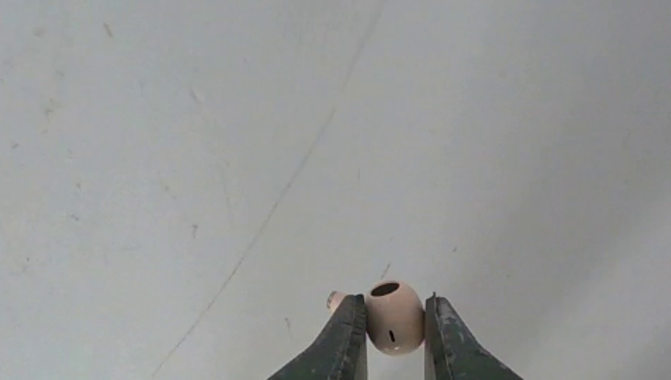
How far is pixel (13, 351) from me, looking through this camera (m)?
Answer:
0.372 m
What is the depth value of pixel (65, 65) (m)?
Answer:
0.336 m
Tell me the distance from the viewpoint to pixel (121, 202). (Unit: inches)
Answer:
13.5 in
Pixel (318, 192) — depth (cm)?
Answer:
31.9 cm
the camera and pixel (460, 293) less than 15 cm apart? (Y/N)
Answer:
N
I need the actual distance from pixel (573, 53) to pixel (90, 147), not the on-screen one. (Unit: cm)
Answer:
25.5 cm
